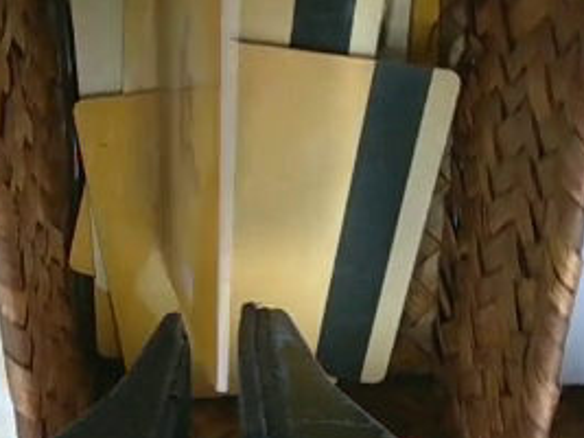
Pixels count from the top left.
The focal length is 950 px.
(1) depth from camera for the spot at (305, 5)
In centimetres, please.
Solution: around 19.8 centimetres
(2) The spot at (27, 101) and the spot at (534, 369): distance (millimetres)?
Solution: around 106 millimetres
